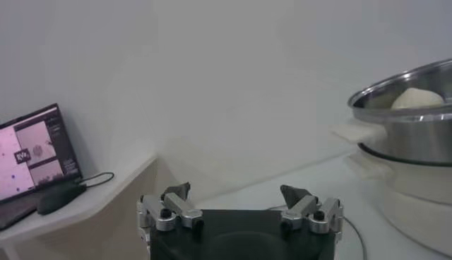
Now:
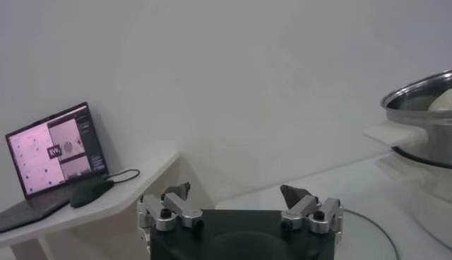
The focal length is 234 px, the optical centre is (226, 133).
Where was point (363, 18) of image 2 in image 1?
[333, 20]
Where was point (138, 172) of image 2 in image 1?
[112, 174]
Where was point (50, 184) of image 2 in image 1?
[18, 190]
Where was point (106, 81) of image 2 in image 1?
[77, 81]
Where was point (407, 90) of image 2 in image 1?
[371, 89]
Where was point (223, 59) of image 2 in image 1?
[199, 59]
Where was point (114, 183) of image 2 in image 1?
[87, 187]
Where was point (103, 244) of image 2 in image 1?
[78, 250]
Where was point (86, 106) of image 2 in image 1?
[57, 107]
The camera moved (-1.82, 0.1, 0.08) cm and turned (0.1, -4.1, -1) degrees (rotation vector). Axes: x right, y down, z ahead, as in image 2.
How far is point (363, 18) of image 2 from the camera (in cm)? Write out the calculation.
Same point in image 1: (333, 20)
Lens distortion: small
Without the rotation = (333, 20) rotated by (-0.1, 4.1, 1) degrees = (356, 18)
Shift in x = 356 - 363 = -7 px, too small to triangulate
Estimated depth: about 61.1 cm
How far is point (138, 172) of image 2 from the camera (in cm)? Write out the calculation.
Same point in image 1: (112, 174)
Lens distortion: small
Without the rotation = (112, 174) rotated by (-0.1, 4.1, 1) degrees = (131, 171)
Shift in x = 131 - 138 = -7 px, too small to triangulate
Estimated depth: about 65.8 cm
